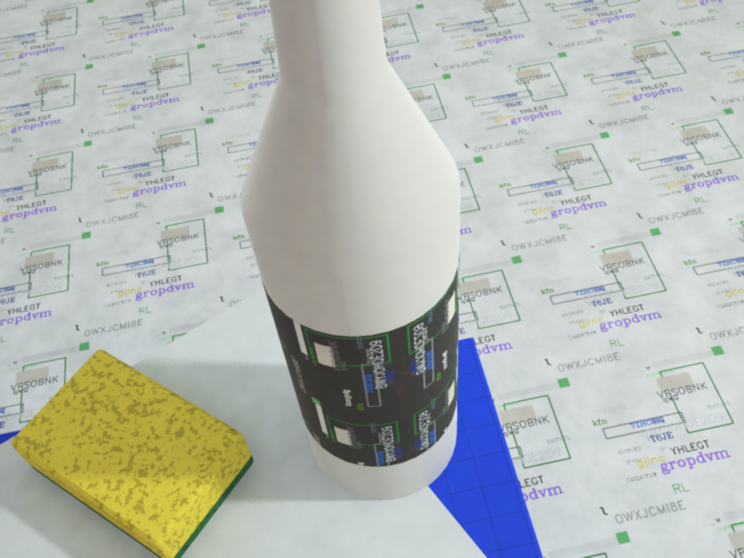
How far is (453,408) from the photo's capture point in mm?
390

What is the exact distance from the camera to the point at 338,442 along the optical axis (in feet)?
1.225

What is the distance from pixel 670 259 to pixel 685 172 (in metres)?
0.189

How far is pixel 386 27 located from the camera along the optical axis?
1689 mm

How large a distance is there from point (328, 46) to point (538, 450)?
3.193 feet

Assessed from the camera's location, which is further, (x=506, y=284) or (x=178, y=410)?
(x=506, y=284)

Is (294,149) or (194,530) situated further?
(194,530)

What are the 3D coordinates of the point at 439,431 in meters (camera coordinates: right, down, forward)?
(0.031, 0.070, 0.385)

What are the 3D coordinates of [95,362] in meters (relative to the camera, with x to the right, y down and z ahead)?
(-0.145, 0.044, 0.442)

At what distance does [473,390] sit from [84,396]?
20.2 centimetres

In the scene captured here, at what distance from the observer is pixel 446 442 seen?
1.326 ft

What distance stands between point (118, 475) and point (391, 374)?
16.3cm

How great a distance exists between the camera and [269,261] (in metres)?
0.282

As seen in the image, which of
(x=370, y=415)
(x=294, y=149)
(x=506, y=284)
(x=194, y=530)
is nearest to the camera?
(x=294, y=149)

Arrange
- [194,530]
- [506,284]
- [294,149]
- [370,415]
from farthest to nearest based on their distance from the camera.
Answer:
[506,284] > [194,530] > [370,415] > [294,149]

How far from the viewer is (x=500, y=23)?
166.9cm

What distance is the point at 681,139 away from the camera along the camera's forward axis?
1.445 m

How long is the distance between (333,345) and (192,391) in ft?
0.602

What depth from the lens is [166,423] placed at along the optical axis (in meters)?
0.418

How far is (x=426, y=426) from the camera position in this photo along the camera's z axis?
1.210 ft

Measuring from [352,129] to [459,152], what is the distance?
124.4 centimetres

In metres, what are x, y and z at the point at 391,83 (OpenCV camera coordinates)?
(0.006, -0.058, 0.250)
